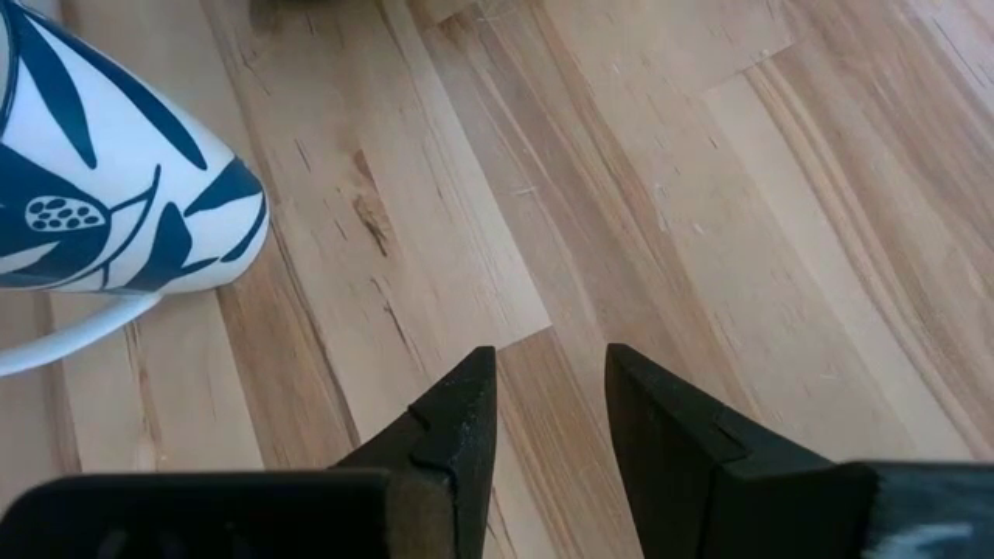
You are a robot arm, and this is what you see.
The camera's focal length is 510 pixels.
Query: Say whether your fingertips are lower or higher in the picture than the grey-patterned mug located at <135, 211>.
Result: lower
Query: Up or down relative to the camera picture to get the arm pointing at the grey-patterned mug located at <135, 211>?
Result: up
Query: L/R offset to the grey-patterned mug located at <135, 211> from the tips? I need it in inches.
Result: left 5.0 in
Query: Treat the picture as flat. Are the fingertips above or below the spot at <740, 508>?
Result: above
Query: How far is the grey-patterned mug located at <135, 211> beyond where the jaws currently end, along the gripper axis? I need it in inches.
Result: around 2.3 in
